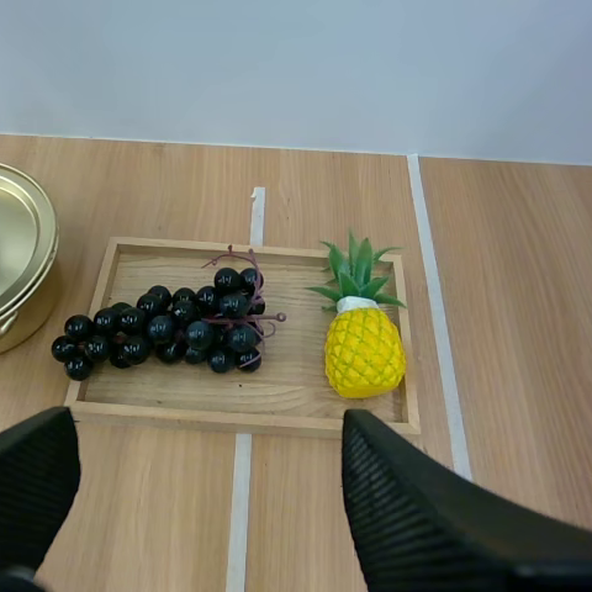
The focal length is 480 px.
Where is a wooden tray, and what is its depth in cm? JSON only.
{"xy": [289, 397], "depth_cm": 37.4}
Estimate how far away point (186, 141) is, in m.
0.520
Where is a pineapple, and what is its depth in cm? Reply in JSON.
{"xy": [365, 357], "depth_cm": 33.1}
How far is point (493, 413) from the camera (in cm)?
38.0
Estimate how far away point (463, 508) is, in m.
0.068
